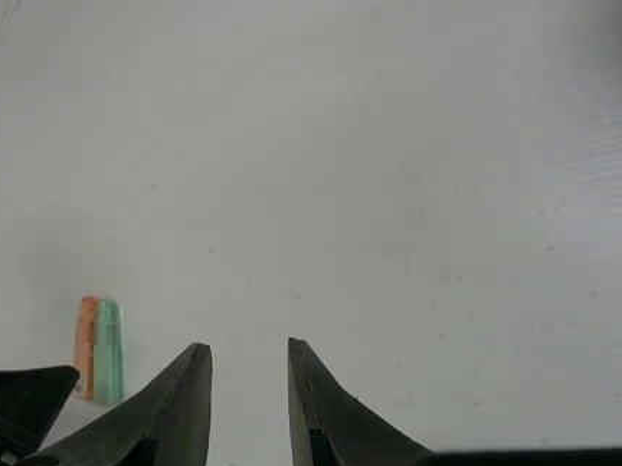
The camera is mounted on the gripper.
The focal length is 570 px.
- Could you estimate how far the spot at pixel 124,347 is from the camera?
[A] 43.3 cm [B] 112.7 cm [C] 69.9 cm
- A
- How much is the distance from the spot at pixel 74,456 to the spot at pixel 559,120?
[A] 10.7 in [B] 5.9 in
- A
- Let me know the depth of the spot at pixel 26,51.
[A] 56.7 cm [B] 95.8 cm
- A
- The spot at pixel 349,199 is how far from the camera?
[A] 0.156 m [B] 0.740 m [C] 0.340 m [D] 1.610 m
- C
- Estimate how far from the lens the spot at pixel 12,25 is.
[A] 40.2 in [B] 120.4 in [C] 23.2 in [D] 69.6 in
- C
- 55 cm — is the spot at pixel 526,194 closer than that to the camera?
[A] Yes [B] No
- A
